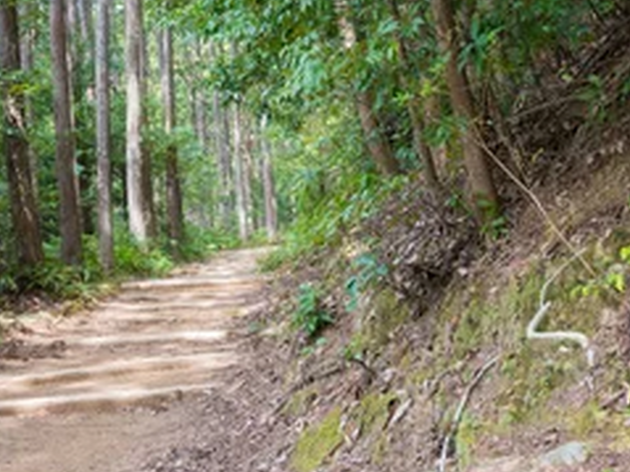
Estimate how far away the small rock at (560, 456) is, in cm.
338.1
